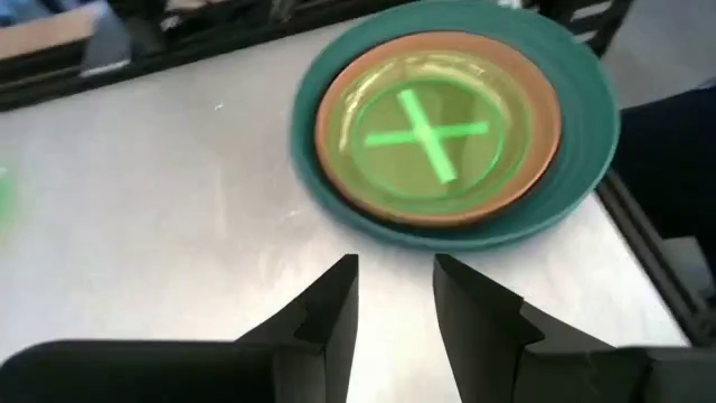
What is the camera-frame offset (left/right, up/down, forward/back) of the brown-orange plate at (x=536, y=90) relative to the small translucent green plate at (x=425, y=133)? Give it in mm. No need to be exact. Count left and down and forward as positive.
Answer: (-85, -33, -6)
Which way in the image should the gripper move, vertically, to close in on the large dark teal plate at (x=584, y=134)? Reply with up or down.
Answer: up
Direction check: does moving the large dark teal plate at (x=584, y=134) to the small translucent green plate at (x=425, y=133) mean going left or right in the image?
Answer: left
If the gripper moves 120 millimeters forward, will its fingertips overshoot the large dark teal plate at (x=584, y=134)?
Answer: Nope.
